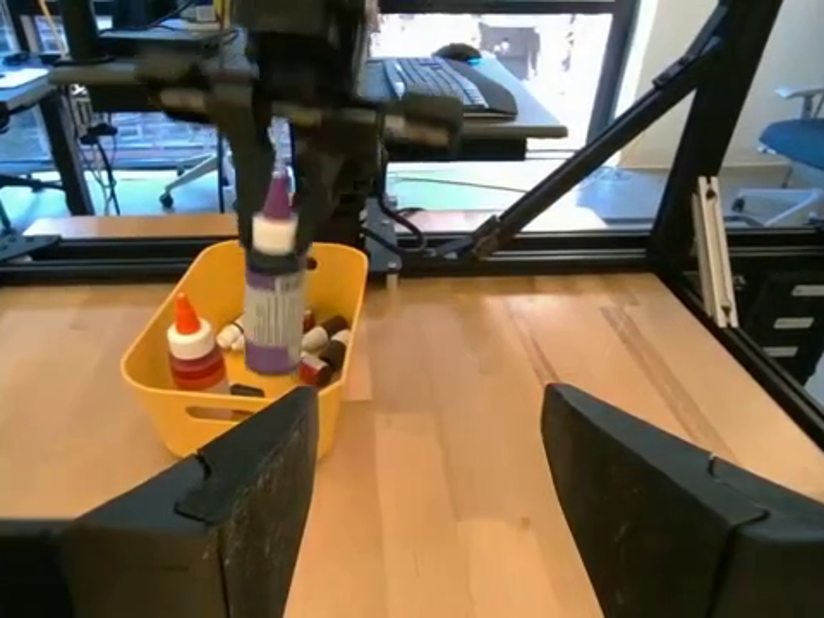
**To move the purple-capped bottle at (x=273, y=265) toward the frame edge it is already nearest, should the wrist yaw left or right?
A) right
B) left**
A) right

**Sliding the purple-capped bottle at (x=273, y=265) straight sideways out of the frame, which way is the longer trip, right or left?
A) left
B) right**
B) right

